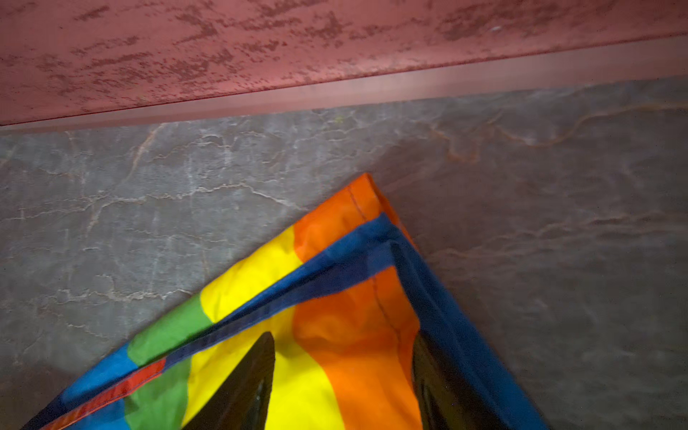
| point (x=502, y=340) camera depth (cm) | 9.9 |
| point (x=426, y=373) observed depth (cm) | 7.9 |
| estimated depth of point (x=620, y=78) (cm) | 10.4 |
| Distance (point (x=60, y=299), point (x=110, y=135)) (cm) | 14.4 |
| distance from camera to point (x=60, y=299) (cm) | 20.9 |
